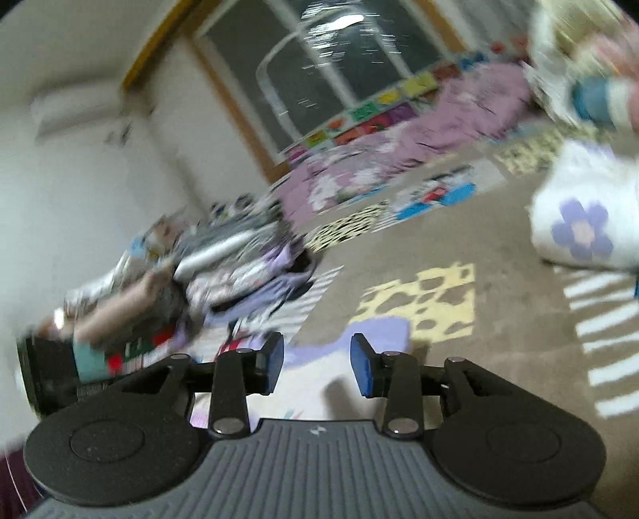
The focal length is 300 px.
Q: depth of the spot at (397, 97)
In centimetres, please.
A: approximately 134.1 cm
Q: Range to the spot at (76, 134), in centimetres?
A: approximately 151.5 cm
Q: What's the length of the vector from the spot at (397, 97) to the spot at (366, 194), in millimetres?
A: approximately 668 mm
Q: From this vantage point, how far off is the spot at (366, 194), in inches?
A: approximately 46.0 in
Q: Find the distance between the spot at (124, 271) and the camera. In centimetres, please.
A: approximately 53.0 cm
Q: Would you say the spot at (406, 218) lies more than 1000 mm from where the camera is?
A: no
